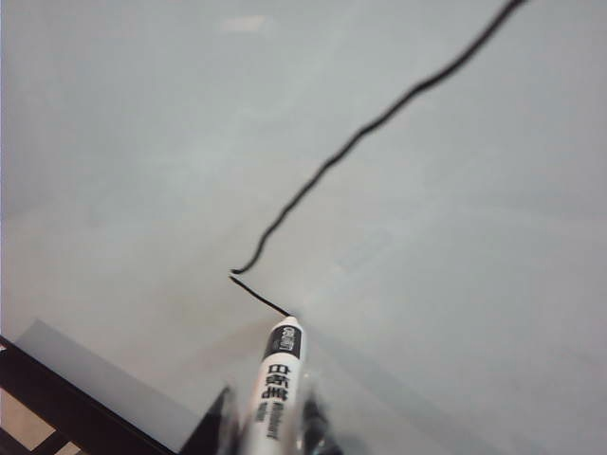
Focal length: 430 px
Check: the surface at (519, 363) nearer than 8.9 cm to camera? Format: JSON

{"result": false}

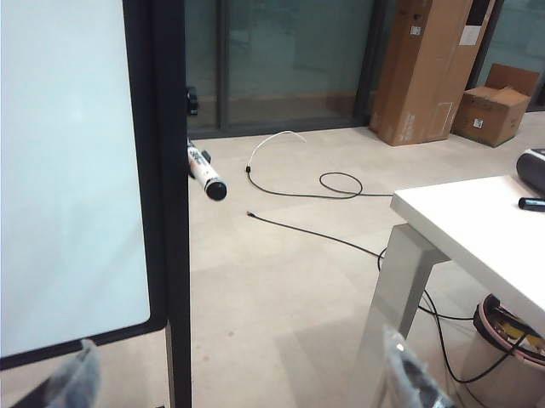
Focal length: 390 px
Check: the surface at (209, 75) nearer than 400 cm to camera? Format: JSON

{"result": true}

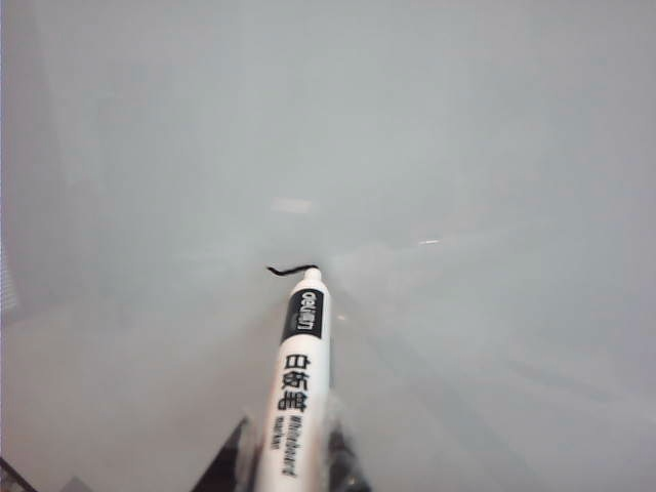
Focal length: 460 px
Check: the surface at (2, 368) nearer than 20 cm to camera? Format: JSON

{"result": false}

